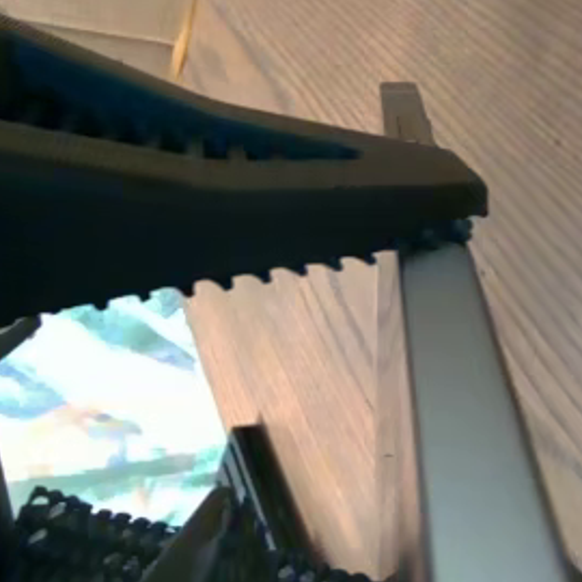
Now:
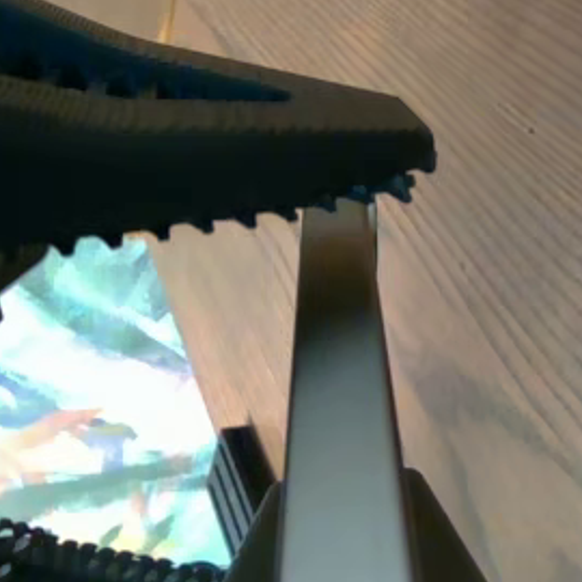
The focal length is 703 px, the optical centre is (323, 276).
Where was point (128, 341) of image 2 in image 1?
[137, 338]
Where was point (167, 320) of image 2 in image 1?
[177, 318]
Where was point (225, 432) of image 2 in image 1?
[235, 430]
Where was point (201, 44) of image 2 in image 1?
[223, 49]
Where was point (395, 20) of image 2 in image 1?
[421, 28]
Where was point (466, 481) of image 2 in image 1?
hidden
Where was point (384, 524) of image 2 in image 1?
moved
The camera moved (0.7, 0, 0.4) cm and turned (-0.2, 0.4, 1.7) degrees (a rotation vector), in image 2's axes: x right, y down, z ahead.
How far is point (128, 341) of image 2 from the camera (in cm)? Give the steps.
Match in image 1: (137, 338)
Lens distortion: small
With the camera's turn undone = (137, 338) rotated by (0.2, -0.4, -1.7) degrees = (134, 341)
Disparity in x = 134 − 128 = 6 px, too small to triangulate
Estimated depth ≈ 88.9 cm
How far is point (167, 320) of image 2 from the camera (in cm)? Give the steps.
Match in image 1: (177, 318)
Lens distortion: small
With the camera's turn undone = (177, 318) rotated by (0.2, -0.4, -1.7) degrees = (173, 320)
Disparity in x = 173 − 167 = 6 px, too small to triangulate
Estimated depth ≈ 89.2 cm
